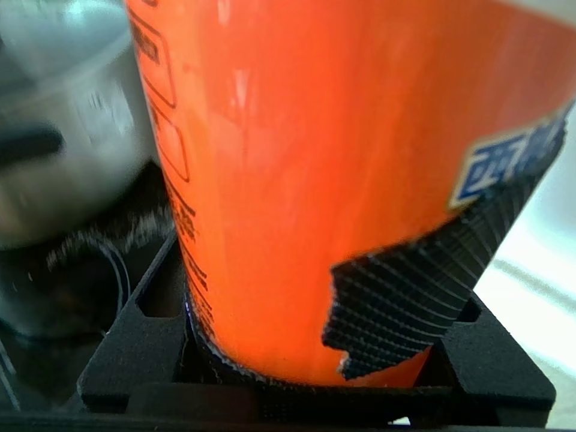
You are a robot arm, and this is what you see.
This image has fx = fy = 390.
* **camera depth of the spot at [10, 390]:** 21 centimetres
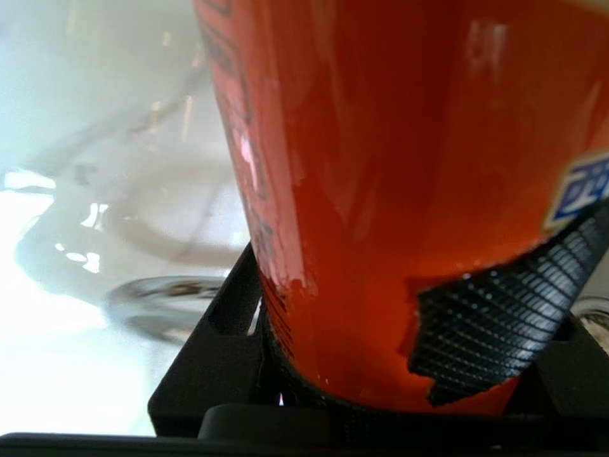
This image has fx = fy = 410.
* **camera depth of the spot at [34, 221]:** 39 centimetres
